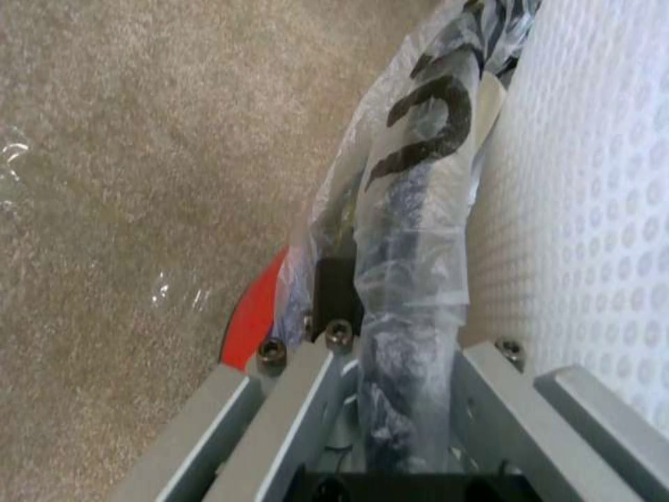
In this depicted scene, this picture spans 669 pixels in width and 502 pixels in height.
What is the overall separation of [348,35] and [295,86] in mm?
147

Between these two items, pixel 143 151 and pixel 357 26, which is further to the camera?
pixel 357 26

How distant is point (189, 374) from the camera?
0.956 feet

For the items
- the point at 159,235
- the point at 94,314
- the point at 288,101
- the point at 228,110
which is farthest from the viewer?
the point at 288,101

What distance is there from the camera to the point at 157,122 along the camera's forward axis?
12.43 inches

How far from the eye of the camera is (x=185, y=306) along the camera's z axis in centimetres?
30.0

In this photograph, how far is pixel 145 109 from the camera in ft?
1.024

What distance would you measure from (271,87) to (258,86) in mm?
18

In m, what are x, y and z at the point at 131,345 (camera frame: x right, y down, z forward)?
(-0.161, 0.059, 0.268)

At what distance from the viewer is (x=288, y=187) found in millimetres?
398

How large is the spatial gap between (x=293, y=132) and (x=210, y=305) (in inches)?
7.51

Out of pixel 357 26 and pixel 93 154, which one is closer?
pixel 93 154

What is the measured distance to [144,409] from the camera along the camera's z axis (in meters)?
0.266

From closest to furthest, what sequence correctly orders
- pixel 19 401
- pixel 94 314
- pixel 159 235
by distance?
pixel 19 401 < pixel 94 314 < pixel 159 235

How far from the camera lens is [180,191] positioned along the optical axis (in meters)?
0.316

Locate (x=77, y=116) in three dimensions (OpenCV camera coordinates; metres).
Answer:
(-0.211, -0.080, 0.277)

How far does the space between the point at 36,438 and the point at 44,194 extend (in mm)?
131

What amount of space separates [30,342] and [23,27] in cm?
18.6

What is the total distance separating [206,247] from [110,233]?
0.078m

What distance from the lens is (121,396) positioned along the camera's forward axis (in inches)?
10.18

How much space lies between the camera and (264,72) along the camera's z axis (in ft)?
1.335

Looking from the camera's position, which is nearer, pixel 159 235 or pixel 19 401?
pixel 19 401

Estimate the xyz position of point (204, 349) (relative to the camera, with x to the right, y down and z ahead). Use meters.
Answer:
(-0.115, 0.069, 0.303)
